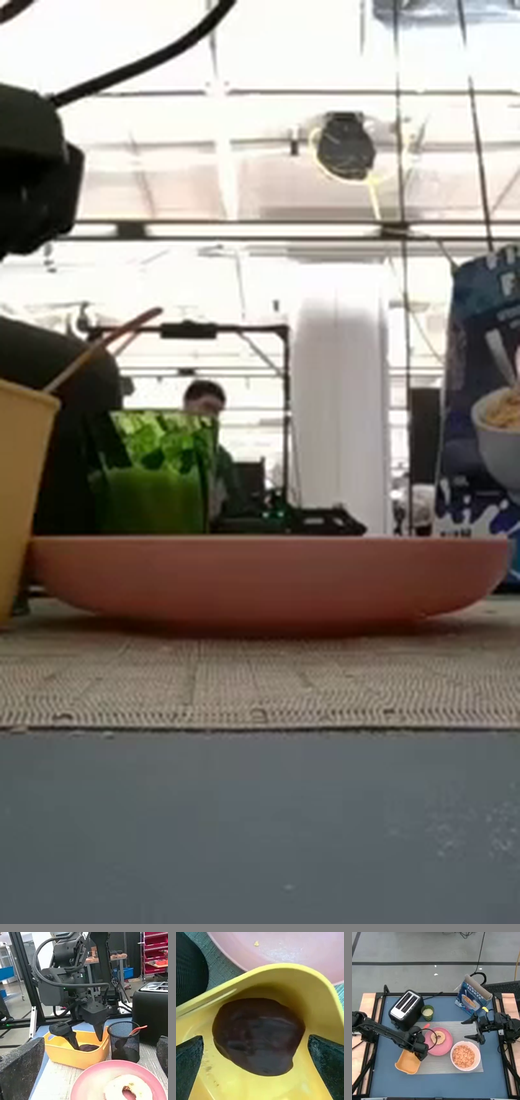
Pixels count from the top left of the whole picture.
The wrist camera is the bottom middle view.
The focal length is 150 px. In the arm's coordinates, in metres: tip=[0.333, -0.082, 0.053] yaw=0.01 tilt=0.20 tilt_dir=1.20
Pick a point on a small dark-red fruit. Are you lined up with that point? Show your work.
Small dark-red fruit: pixel (258, 1035)
Spot straight below the gripper: (256, 1043)
Offset right in the image ≈ 0.001 m
Offset up in the image ≈ 0.006 m
Image right, in the arm's axes = (cos(yaw), sin(yaw)) = (cos(0.01), sin(0.01)) = (1.000, 0.010)
Image up, in the arm's axes = (-sin(yaw), cos(yaw)) = (-0.010, 1.000)
Move = offset right · image right + offset up · image up = 0.001 · (1.000, 0.010) + 0.006 · (-0.010, 1.000) = (0.001, 0.006) m
New position = tip + move = (0.333, -0.082) + (0.001, 0.006) = (0.334, -0.076) m
Length of the move = √(0.001² + 0.006²) = 0.006 m
Lined up (within 0.02 m)? 0.006 < 0.02, so yes
